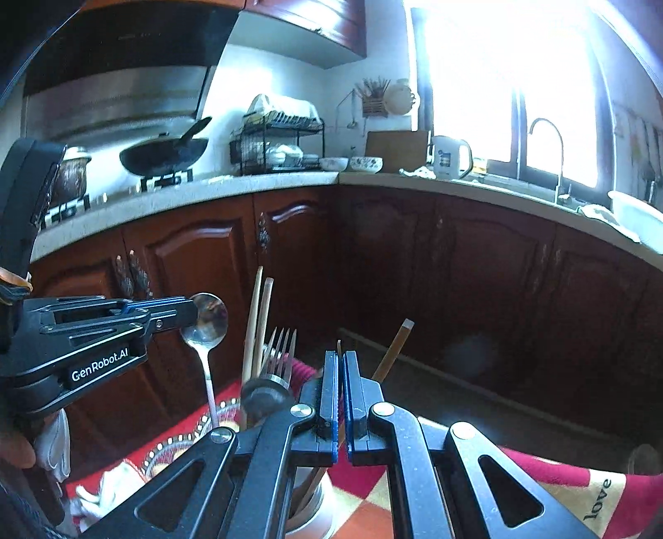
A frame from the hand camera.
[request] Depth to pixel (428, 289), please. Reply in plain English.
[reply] The range from the camera to pixel (428, 289) is 89.5 cm.
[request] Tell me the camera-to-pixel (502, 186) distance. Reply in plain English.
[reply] Pixel (502, 186) has a depth from the camera of 97.4 cm.
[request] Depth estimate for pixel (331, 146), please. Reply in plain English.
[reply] The distance from the camera to pixel (331, 146) is 148.4 cm.
